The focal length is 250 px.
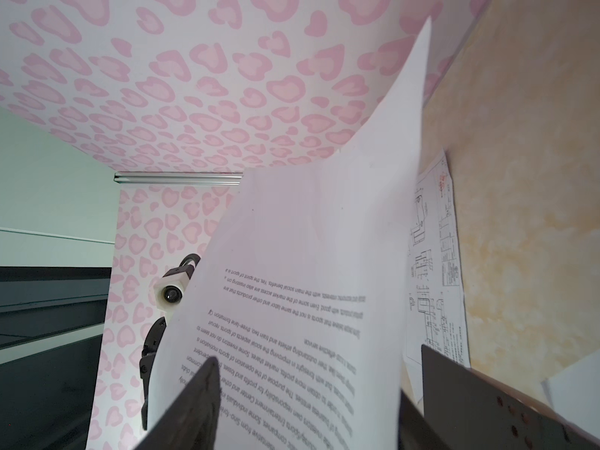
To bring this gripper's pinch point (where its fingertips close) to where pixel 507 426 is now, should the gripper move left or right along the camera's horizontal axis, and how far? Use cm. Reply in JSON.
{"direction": "right", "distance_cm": 18.1}

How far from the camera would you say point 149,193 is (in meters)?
0.913

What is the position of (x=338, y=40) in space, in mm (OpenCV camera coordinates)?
(55, -248, 365)

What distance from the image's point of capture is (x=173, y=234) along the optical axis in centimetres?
88.4

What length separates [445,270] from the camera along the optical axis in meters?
0.348

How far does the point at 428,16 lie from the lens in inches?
12.88

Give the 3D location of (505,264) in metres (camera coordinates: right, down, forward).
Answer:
(0.187, 0.033, 0.238)

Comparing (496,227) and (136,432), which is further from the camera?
(136,432)

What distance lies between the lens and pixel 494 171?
25.7 cm

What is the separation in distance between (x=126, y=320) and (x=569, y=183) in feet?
3.603

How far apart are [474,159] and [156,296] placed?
0.373 m

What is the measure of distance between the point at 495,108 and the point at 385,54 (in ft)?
0.637

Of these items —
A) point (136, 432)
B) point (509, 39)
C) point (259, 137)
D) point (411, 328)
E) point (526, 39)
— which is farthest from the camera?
point (136, 432)

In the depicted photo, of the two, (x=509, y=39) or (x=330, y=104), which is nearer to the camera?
(x=509, y=39)

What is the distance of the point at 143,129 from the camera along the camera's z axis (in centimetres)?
63.0

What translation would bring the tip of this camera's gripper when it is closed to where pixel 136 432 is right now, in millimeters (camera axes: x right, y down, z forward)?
(-534, 588, 704)

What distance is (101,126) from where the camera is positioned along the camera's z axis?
0.629 meters

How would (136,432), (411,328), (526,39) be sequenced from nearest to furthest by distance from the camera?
1. (526,39)
2. (411,328)
3. (136,432)

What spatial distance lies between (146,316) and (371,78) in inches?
37.12

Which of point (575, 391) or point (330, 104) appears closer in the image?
point (575, 391)

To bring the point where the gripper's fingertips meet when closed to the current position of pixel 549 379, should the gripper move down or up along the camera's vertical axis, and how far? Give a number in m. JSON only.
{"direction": "down", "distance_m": 0.053}

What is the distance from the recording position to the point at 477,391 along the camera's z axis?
263 millimetres

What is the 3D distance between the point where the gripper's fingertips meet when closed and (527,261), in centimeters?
22.5

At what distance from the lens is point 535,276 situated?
0.204 metres

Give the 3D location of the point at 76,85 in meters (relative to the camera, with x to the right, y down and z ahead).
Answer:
(-0.454, -0.265, 0.489)

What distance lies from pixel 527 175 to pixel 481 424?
0.740 ft

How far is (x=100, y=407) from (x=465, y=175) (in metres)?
1.201
